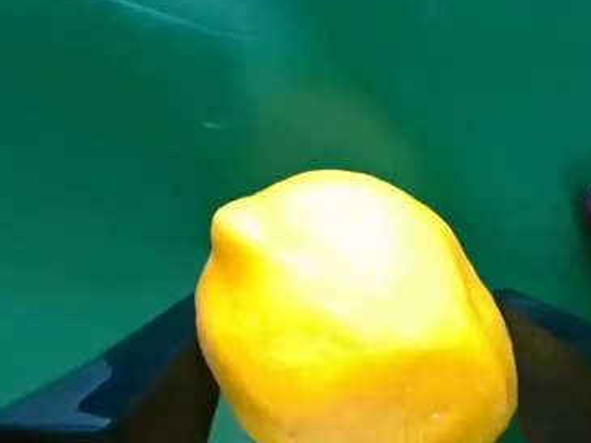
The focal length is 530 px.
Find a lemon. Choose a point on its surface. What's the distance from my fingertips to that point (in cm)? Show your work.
Where the fingertips would meet: at (374, 319), depth ≈ 10.9 cm
Lemon: at (353, 341), depth ≈ 7.5 cm
Ahead = object depth - fingertip depth = 7.5 - 10.9 = -3.4 cm
Right of the fingertips ≈ -0.6 cm
Down from the fingertips ≈ -0.2 cm
Total distance = √(ahead² + right² + down²) = √((-3.4)² + (-0.6)² + (-0.2)²) = 3.5 cm
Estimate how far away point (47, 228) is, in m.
0.121
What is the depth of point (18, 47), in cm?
9.6
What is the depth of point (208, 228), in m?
0.124
